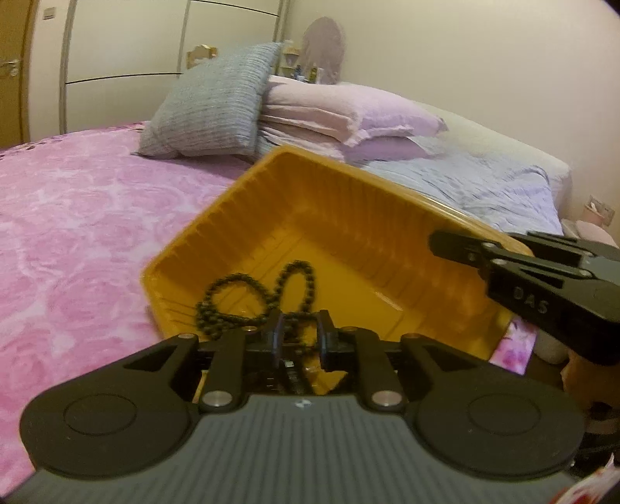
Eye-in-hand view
The image puts the spot at pixel (195, 43) at a depth of 1.7 m.
The image puts the spot at pixel (106, 129) at a depth of 0.9 m.
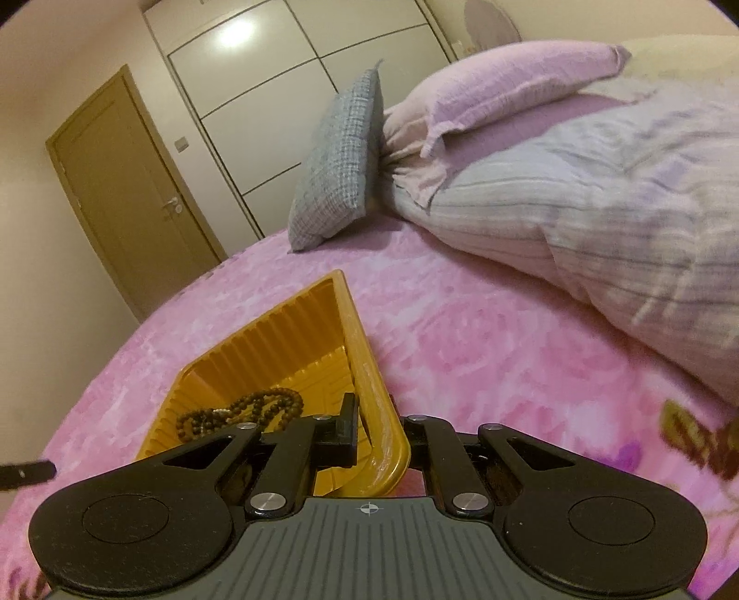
The image puts the spot at pixel (387, 57) at a depth of 1.8 m.
The image puts the spot at pixel (232, 301) at a depth of 0.8 m.
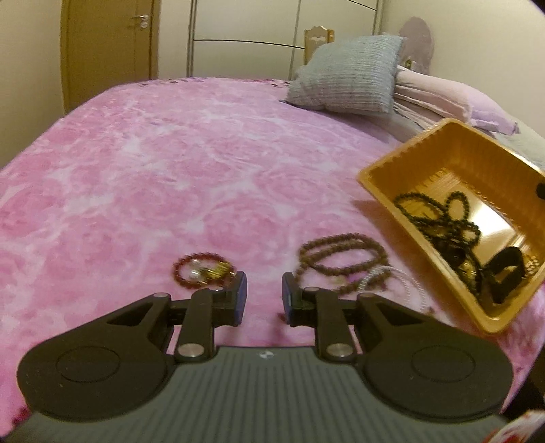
The image puts the spot at pixel (295, 84) at a depth of 0.8 m.
The image puts the spot at pixel (422, 49) at a depth of 1.5 m.
